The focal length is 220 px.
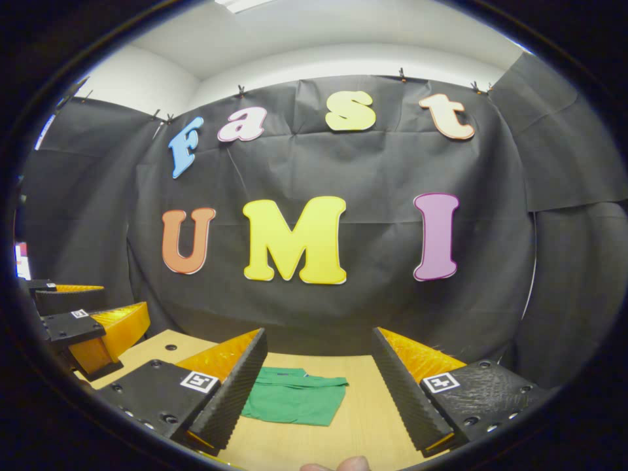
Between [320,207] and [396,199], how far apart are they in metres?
0.25

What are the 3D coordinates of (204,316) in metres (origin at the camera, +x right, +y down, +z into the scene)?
(-0.440, 0.360, 0.699)

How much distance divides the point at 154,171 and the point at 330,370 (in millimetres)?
1308

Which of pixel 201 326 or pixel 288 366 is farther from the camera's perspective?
pixel 201 326

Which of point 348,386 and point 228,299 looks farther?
point 228,299

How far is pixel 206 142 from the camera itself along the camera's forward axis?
2.658ft

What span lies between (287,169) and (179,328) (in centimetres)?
91.0

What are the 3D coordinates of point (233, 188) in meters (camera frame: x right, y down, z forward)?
(-0.304, -0.203, 0.733)

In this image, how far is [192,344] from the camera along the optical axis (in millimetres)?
644

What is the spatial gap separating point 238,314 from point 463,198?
0.91m

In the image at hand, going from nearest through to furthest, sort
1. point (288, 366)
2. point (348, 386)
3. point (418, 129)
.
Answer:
1. point (348, 386)
2. point (288, 366)
3. point (418, 129)

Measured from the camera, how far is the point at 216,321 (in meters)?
0.69

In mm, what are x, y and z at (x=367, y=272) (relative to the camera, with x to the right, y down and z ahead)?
(164, 128, 618)

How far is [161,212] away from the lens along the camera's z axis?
787 millimetres

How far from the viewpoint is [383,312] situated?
0.62m

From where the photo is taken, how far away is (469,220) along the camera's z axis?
1.819 feet

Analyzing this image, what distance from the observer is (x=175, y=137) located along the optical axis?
86.8 cm

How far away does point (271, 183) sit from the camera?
0.71 meters

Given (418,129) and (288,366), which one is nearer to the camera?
(288,366)

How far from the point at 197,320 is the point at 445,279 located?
94.6 centimetres

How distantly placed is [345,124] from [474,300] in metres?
0.88

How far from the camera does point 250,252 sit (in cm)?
68.9

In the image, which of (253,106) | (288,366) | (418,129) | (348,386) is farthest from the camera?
(253,106)
